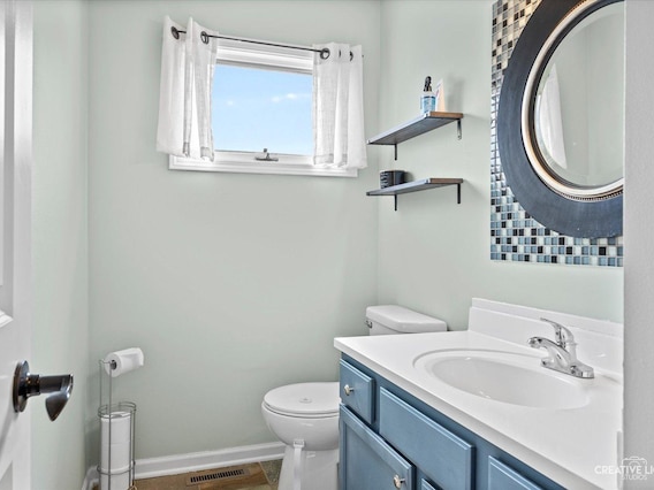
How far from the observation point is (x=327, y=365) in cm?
269

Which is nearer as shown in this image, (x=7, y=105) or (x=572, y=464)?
(x=7, y=105)

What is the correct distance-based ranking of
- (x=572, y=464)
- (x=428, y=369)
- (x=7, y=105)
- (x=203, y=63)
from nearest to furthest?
(x=7, y=105) → (x=572, y=464) → (x=428, y=369) → (x=203, y=63)

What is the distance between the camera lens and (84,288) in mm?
2169

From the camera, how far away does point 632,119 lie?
48 cm

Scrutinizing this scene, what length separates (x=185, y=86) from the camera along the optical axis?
7.63 feet

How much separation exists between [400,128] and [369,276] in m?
0.96

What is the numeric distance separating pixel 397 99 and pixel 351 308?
120 centimetres

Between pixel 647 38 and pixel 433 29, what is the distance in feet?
6.25

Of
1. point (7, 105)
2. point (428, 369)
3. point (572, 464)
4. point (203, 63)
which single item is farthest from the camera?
point (203, 63)

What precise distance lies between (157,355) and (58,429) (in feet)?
2.39

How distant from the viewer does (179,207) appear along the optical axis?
2403 mm

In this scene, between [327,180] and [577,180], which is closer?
[577,180]

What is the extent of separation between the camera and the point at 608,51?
4.32ft

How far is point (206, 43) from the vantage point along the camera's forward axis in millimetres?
2370

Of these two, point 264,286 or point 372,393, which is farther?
point 264,286

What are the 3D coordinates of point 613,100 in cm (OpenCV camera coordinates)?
(79, -40, 131)

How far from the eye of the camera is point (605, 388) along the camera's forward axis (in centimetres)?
117

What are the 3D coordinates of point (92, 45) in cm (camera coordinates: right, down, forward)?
(-115, -98, 225)

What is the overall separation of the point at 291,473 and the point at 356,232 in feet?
4.32

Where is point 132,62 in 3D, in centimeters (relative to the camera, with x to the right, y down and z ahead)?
(-98, -92, 232)

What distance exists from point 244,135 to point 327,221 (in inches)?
26.4

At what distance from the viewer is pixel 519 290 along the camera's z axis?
1.64 m
